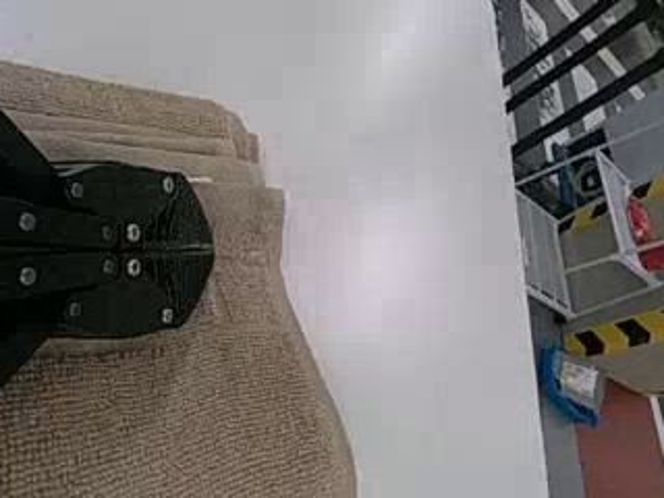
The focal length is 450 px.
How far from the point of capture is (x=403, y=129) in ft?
1.254

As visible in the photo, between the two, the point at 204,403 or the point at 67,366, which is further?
the point at 204,403

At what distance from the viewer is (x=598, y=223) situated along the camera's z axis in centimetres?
211.6

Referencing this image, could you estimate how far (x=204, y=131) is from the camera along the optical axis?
0.244 metres

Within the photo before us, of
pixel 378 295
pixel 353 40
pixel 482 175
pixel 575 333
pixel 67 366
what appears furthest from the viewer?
pixel 575 333

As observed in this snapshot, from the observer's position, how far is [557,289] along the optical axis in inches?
79.06

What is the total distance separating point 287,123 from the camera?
30.3cm

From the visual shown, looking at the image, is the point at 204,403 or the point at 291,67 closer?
the point at 204,403

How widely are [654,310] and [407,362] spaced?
1925mm

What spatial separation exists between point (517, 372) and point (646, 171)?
7.168ft

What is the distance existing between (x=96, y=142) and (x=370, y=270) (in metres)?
0.169

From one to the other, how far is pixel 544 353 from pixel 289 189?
6.158 feet

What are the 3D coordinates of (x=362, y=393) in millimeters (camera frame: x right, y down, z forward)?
(18, 82, 255)

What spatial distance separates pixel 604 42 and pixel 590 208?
2.542 feet

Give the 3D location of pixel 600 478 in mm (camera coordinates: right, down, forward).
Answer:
(1122, 958, 1793)

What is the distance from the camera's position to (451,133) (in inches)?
16.87

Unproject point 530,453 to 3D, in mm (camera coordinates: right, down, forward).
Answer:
(145, 150, 318)

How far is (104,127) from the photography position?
216mm

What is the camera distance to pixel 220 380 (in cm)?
20.2

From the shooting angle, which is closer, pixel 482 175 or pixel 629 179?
pixel 482 175

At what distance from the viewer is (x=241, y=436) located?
0.198 meters

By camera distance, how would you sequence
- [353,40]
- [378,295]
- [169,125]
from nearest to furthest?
[169,125], [378,295], [353,40]

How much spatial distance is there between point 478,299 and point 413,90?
0.676ft
